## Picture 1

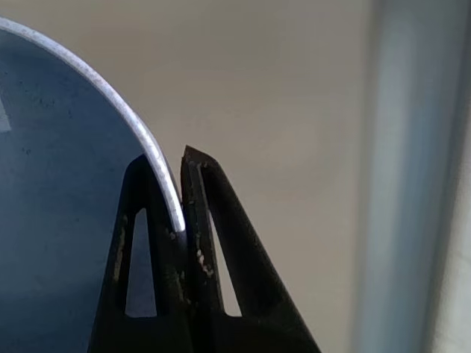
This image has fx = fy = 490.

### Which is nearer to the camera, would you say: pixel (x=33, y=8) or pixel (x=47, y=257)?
pixel (x=47, y=257)

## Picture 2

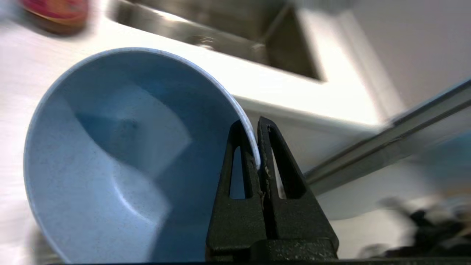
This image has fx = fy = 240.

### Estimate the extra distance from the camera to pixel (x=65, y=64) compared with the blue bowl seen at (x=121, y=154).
17.4 centimeters

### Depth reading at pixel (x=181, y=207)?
16.5 centimeters

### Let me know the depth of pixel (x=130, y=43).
39.5 centimeters

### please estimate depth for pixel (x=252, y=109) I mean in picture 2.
48.6 centimeters

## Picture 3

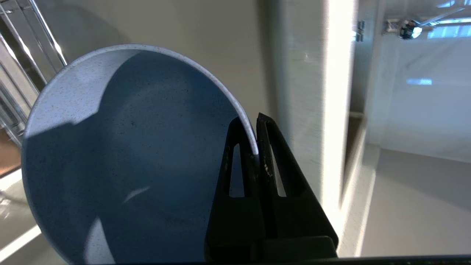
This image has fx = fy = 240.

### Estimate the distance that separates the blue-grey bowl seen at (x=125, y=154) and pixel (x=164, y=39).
17.3 centimeters

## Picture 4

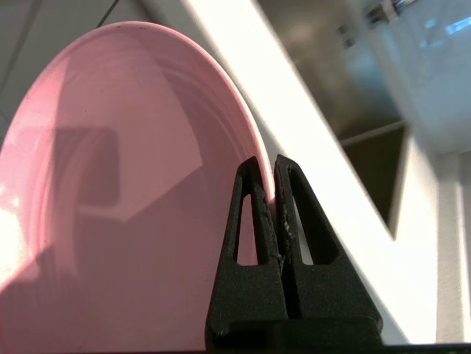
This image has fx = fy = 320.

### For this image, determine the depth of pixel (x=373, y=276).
42.0 centimeters

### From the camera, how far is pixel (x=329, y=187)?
39.6 centimeters

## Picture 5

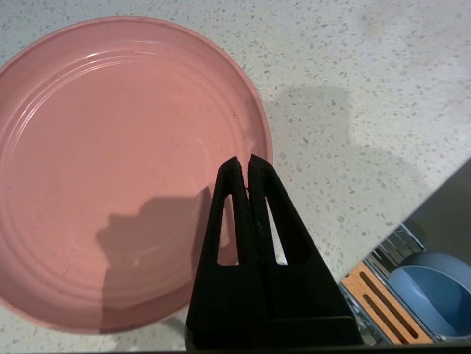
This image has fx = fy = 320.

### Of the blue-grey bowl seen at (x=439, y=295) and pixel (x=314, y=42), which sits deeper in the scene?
the blue-grey bowl seen at (x=439, y=295)

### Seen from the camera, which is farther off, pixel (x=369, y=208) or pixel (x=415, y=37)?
pixel (x=415, y=37)

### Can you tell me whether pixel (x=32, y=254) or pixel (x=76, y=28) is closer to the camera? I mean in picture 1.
pixel (x=32, y=254)

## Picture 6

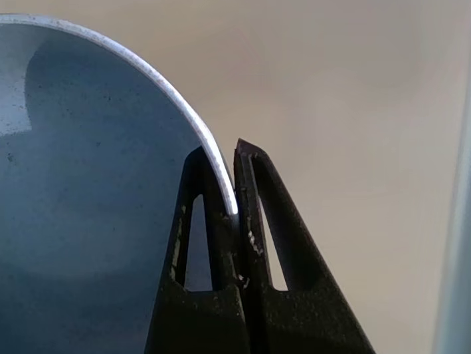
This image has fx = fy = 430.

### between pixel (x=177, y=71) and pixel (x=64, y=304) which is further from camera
pixel (x=177, y=71)

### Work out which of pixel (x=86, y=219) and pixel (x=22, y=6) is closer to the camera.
pixel (x=86, y=219)

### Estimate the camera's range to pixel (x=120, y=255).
16.2 centimeters

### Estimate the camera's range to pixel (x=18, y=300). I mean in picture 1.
16.4 centimeters

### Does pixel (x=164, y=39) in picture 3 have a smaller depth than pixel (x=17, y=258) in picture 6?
no

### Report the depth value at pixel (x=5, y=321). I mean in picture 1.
16.2 centimeters

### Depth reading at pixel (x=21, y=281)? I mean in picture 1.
16.4 centimeters

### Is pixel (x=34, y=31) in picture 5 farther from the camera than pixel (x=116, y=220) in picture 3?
yes

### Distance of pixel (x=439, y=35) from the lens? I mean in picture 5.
23.6 centimeters

